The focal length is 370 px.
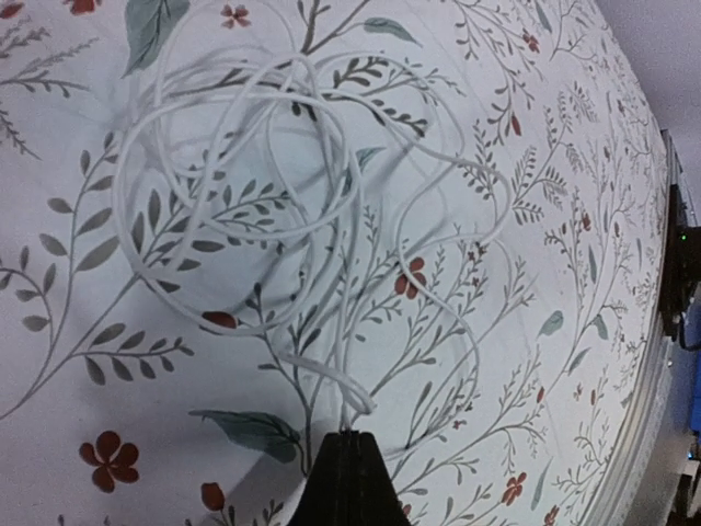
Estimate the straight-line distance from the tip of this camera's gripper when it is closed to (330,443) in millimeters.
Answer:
14

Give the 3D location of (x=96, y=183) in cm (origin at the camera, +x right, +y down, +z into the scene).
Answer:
(-6.2, -1.9, 7.7)

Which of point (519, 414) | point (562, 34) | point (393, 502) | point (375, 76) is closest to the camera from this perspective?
point (393, 502)

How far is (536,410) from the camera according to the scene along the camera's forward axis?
15.3 cm

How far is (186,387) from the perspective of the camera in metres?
0.085

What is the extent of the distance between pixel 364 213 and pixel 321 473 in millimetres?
75

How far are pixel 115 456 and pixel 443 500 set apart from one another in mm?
117

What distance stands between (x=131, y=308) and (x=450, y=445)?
11.8 centimetres

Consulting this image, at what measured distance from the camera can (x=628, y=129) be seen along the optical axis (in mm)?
267

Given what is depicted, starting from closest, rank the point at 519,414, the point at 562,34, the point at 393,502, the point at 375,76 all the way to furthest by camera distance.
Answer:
the point at 393,502 → the point at 375,76 → the point at 519,414 → the point at 562,34

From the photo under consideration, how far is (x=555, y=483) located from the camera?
0.165 meters

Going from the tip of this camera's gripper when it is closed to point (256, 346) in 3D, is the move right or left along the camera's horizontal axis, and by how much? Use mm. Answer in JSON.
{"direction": "left", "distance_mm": 24}

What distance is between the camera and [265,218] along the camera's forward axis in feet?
0.324

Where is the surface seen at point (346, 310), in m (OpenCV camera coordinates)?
(0.000, 0.015, 0.109)

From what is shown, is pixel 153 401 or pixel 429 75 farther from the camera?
pixel 429 75

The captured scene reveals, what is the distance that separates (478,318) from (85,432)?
5.27 inches

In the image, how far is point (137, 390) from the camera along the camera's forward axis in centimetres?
7.8

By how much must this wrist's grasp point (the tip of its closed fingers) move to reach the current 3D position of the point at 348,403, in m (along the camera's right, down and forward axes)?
(0.000, -0.008, 0.013)

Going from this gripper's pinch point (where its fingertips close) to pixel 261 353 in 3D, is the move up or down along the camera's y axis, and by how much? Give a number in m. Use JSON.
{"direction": "up", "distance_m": 0.027}

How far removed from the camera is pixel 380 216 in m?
0.117

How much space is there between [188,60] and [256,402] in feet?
0.320

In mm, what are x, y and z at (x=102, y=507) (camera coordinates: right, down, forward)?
(-65, 66, 68)

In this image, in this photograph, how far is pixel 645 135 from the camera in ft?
0.999

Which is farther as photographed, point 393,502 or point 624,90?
point 624,90

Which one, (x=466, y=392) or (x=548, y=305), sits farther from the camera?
(x=548, y=305)

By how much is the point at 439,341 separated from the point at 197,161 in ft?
0.316

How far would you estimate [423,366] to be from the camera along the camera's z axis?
0.121 m
